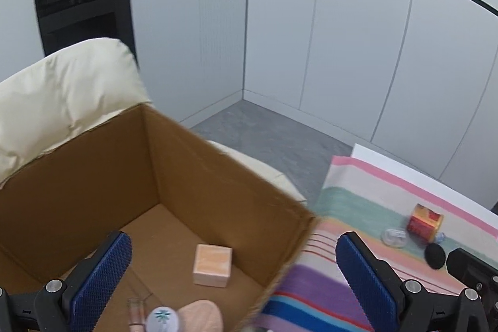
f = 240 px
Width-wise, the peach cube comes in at 5.5 cm.
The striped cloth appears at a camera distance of 38.5 cm.
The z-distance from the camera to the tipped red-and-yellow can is 31.9 cm.
